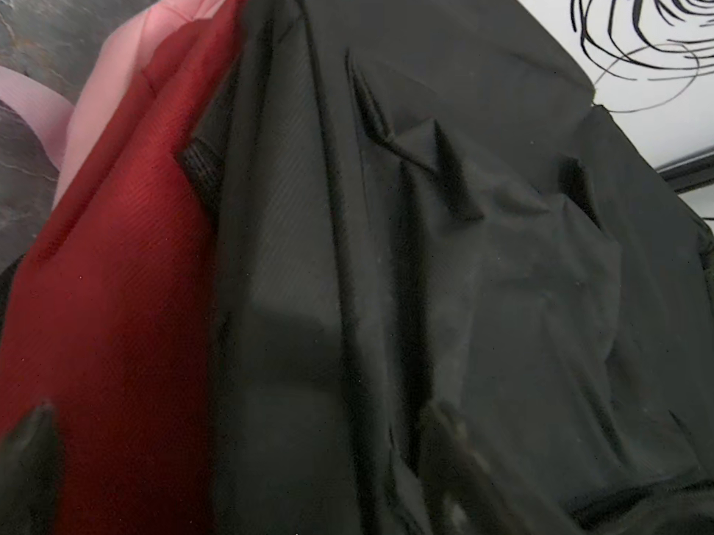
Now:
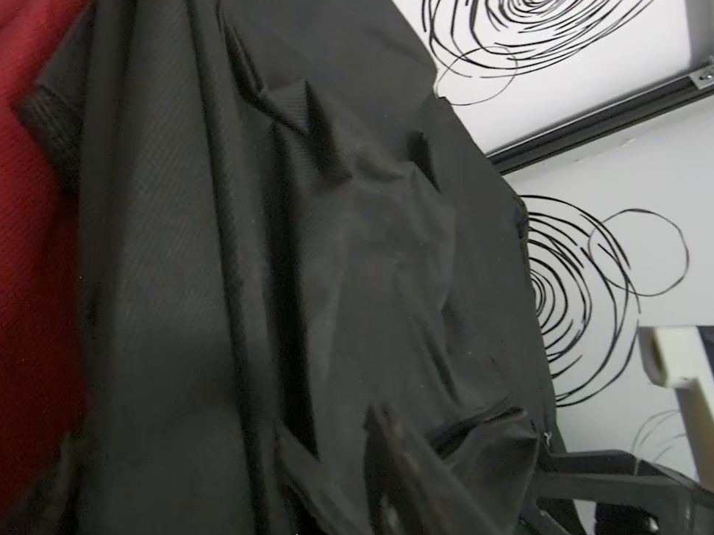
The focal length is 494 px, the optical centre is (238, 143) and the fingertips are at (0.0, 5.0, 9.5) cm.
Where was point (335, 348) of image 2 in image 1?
[466, 390]
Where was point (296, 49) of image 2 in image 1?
[427, 86]
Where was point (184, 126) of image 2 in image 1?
[307, 179]
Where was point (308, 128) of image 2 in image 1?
[437, 168]
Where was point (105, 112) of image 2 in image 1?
[241, 165]
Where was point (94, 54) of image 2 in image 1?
[236, 112]
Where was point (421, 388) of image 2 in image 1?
[578, 442]
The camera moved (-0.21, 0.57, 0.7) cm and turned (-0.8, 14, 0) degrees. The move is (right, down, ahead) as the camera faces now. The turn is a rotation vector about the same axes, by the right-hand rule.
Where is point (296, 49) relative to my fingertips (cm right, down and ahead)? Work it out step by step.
Same point in image 1: (427, 86)
Lens distortion: small, but non-square pixels can throw off triangulation
Estimated depth ≈ 17.6 cm
Right of the camera ≈ 2.1 cm
Down from the camera ≈ -3.1 cm
From the fingertips = (right, down, depth) − fingertips = (2.1, -3.1, 17.6) − (0.0, 5.0, 9.5) = (2.1, -8.1, 8.1) cm
Between the fingers? no
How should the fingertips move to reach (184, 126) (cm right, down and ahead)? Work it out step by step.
Same point in image 1: (307, 179)
Lens distortion: small, but non-square pixels can throw off triangulation
Estimated depth ≈ 10.8 cm
Right of the camera = (x − centre x) × depth / focal length = (184 − 238) × 10.8 / 494 = -1.2 cm
Down from the camera = (y − centre y) × depth / focal length = (126 − 143) × 10.8 / 494 = -0.4 cm
From the fingertips = (right, down, depth) − fingertips = (-1.2, -0.4, 10.8) − (0.0, 5.0, 9.5) = (-1.2, -5.4, 1.3) cm
Between the fingers? no
